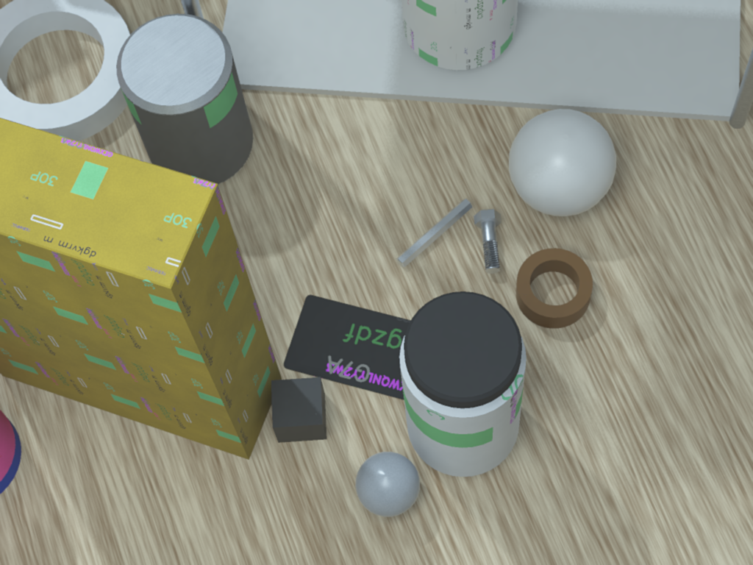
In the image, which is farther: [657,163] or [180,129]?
[657,163]

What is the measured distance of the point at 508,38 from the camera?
103.9cm

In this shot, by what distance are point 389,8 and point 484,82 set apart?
0.300 ft

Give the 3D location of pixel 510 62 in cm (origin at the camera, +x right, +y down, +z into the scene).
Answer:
(9.4, -15.4, 105.0)

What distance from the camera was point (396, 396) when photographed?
37.92 inches

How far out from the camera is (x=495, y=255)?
0.99 meters

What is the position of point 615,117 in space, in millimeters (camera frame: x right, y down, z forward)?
(165, -114, 1036)

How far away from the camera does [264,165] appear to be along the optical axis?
40.78 inches

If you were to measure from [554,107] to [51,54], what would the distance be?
1.188 feet

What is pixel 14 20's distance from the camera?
1065mm

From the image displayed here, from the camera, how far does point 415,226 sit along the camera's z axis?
1.01 meters

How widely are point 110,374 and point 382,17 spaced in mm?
348

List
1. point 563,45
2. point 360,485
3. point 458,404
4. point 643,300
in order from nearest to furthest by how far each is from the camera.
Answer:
point 458,404 → point 360,485 → point 643,300 → point 563,45

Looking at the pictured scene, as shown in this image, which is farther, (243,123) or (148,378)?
(243,123)

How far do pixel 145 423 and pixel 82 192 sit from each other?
0.904ft

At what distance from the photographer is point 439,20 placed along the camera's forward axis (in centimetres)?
99.0

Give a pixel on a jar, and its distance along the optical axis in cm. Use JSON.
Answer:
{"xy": [462, 382], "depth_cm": 81.3}

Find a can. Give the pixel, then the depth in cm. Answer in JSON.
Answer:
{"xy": [186, 96], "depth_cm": 93.3}

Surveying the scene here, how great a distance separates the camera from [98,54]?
107.9cm
